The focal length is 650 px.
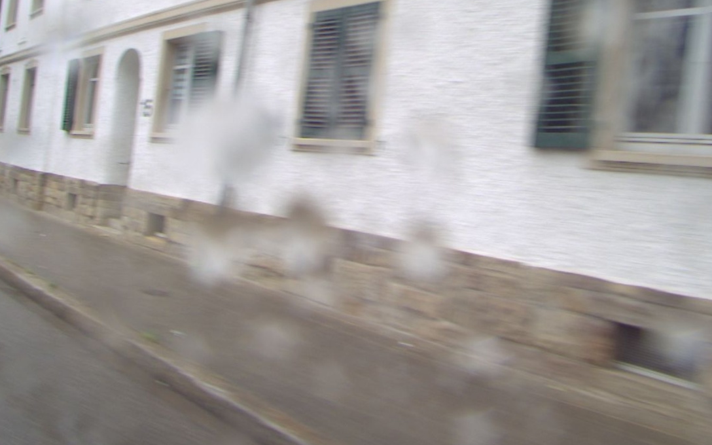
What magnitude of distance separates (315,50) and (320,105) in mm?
718

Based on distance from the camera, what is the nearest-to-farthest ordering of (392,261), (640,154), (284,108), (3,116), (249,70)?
(640,154), (392,261), (284,108), (249,70), (3,116)

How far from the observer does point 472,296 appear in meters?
5.98

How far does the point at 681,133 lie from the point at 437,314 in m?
2.64

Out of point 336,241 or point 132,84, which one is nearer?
point 336,241

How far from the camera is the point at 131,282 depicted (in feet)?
25.6

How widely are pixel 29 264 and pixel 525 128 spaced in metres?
6.40

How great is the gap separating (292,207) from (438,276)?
8.28ft

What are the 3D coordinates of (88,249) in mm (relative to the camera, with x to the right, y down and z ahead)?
(-4203, 394, 10260)

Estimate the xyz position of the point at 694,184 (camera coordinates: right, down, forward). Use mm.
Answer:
(2525, -274, 4745)

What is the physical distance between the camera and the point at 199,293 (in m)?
7.55

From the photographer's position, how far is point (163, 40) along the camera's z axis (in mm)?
10954

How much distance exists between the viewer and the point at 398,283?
6.66 meters

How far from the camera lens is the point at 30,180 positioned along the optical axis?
626 inches

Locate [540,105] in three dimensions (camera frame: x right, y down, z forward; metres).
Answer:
(1.63, -0.99, 5.61)

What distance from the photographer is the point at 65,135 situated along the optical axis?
48.5 ft

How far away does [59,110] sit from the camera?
50.1 feet

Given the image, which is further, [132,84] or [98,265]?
[132,84]

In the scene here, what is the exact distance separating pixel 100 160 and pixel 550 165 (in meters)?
9.89

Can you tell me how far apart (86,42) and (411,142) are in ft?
32.7

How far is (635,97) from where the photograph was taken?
5.34 m

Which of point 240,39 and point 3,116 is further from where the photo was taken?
point 3,116

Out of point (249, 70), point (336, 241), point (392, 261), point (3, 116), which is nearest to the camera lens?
point (392, 261)
